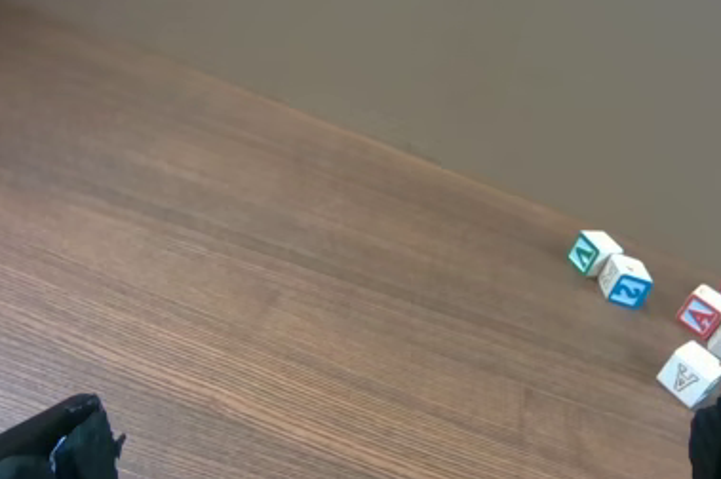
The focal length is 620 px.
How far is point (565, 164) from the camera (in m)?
0.622
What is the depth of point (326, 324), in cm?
37.6
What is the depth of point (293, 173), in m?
0.519
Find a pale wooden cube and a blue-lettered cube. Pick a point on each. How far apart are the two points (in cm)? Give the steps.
Pale wooden cube: at (691, 371), depth ≈ 42.4 cm
Blue-lettered cube: at (624, 280), depth ≈ 50.9 cm
Gap across the image ≈ 5.6 cm
Depth gap = 50.9 - 42.4 = 8.5 cm
Total distance = √(gap across the image² + depth gap²) = √(5.6² + 8.5²) = 10.2 cm
